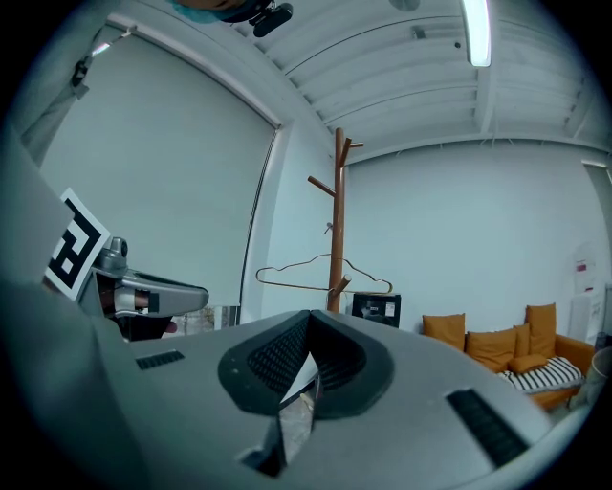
Q: How far back from the point at (287, 308) is the point at (404, 249) along the optical axis? Roughly is fine.
A: 0.4 metres.
Q: Checking: how far is the point at (381, 156) from the point at (404, 227)? Roughly is fine.
A: 1.1 metres.
Q: Which is the more distant of the point at (314, 137) and the point at (381, 156)?
A: The point at (381, 156).
Q: I want to know how far the point at (425, 173) is from the camera. Roughly is fine.
A: 1.3 metres.
